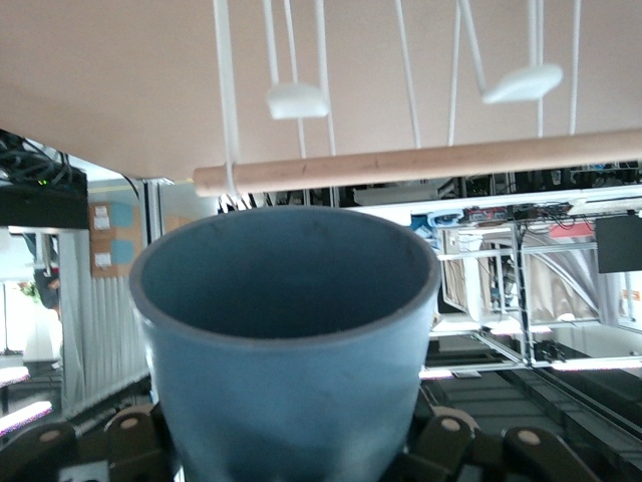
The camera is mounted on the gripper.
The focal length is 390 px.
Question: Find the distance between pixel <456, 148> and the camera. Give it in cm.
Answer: It's 17.0cm away.

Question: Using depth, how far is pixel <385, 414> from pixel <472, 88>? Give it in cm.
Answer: I'd say 52.8cm.

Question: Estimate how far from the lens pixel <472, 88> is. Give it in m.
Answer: Approximately 0.512m.

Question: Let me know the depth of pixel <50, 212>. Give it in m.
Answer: Its depth is about 0.741m.

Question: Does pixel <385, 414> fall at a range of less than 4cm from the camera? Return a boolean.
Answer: False

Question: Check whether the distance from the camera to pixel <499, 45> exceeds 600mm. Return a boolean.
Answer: False

